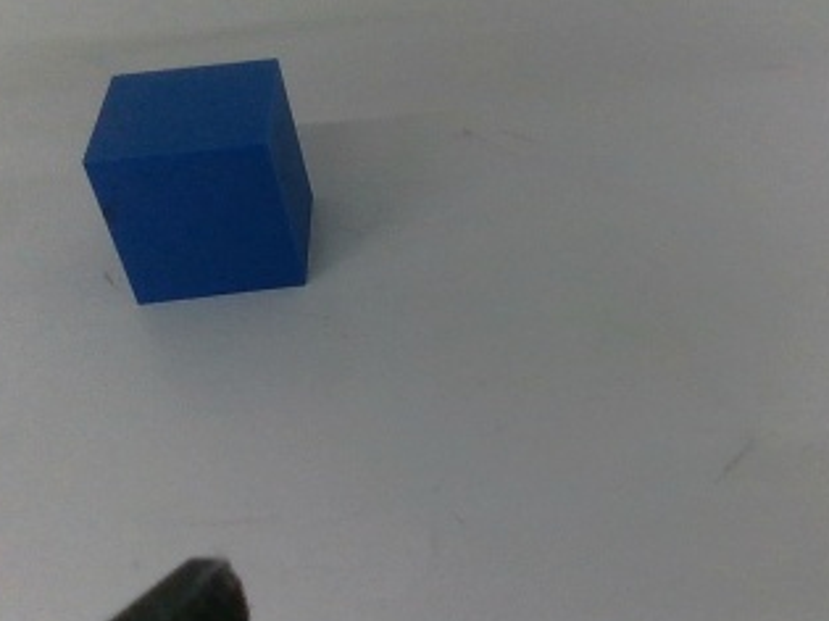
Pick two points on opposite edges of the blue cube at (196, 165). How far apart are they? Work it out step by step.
True size ≈ 7.1 cm
Opposite edges: (185, 69), (212, 297)
Apparent size = √((212 - 185)² + (297 - 69)²) = 230 px
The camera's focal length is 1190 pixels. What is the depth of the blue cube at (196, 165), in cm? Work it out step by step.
Distance from the camera = focal length × true size / apparent size = 1190 × 7.1 / 230 = 36.7 cm
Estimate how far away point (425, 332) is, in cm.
35.1
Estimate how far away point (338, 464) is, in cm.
31.2
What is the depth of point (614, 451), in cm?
31.0
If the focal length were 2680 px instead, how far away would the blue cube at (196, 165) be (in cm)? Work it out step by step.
Distance from the camera = focal length × true size / apparent size = 2680 × 7.1 / 230 = 82.7 cm
